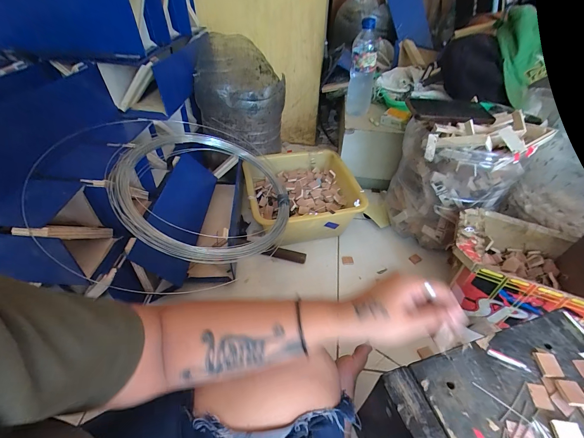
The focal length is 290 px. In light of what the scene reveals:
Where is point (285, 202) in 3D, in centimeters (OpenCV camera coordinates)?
(-1.4, -3.7, 64.0)

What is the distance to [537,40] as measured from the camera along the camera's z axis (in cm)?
76.0

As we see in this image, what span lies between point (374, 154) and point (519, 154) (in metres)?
0.349

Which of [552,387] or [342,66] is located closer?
[552,387]

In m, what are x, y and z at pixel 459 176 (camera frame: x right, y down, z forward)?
(0.338, -0.085, 0.579)

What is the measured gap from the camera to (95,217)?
544 mm

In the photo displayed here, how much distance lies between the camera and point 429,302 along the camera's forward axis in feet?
0.913

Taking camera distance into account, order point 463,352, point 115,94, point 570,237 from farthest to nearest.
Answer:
point 115,94 > point 570,237 > point 463,352

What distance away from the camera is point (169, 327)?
0.283 metres

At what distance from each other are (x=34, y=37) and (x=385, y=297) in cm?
79.4

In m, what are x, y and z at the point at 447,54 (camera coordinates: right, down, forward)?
(0.435, -0.461, 0.804)

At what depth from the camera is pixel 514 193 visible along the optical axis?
658mm

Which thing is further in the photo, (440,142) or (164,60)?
(164,60)

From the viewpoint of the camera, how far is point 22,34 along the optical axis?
0.565 metres

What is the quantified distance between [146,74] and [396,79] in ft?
2.388

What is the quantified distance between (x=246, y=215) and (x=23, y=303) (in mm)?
613

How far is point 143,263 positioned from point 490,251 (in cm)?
67.9

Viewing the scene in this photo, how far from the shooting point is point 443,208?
24.83 inches

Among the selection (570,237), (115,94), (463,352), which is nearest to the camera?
(463,352)

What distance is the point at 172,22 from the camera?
26.36 inches

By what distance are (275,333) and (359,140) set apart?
63.4 cm

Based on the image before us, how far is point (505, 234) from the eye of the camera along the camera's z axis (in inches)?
22.85

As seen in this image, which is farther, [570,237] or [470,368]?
[570,237]
